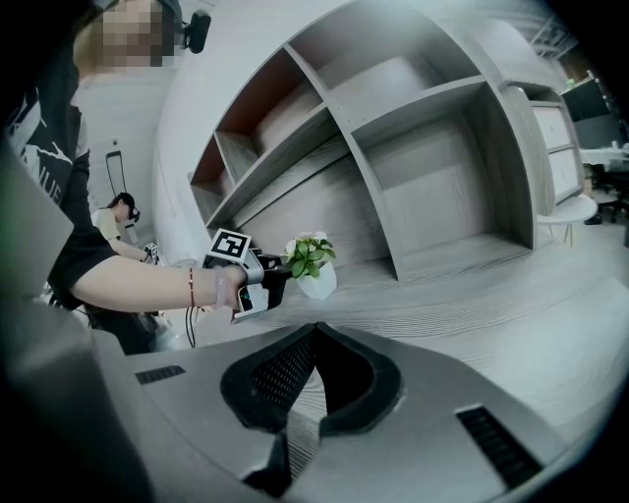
is the spot at pixel column 339, row 206 further away than 60 centimetres from cam
(Y/N) N.
is the spot at pixel column 344, row 323 further away than 40 centimetres from cam
(Y/N) N.
is the spot at pixel column 357, row 171 further away than 80 centimetres from cam
(Y/N) N.
is the spot at pixel column 316, row 378 further away than 6.1 centimetres from cam
(Y/N) Y.
is the spot at pixel column 287, row 293 further away than 75 centimetres from cam
(Y/N) N.
